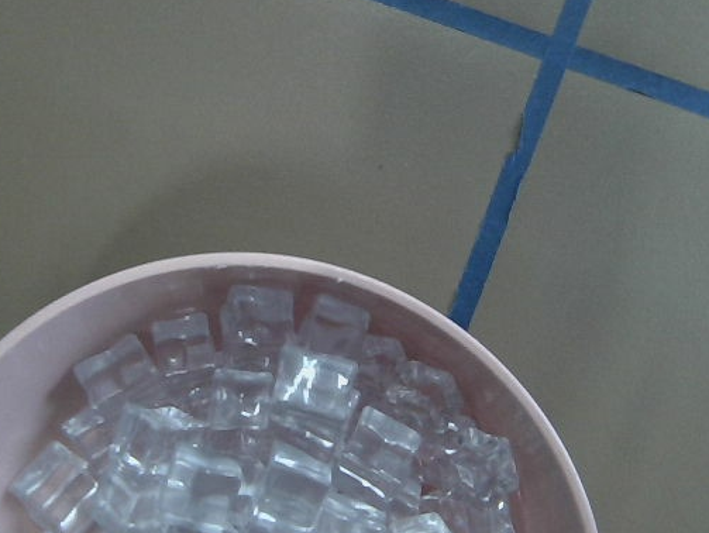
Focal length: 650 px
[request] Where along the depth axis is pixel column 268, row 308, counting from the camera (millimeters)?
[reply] 218 mm
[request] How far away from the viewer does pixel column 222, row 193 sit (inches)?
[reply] 10.7 in
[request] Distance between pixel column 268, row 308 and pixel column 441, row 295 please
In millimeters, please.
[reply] 88 mm
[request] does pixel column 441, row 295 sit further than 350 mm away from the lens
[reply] Nope
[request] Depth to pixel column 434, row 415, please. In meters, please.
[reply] 0.223 m
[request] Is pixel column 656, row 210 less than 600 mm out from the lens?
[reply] Yep
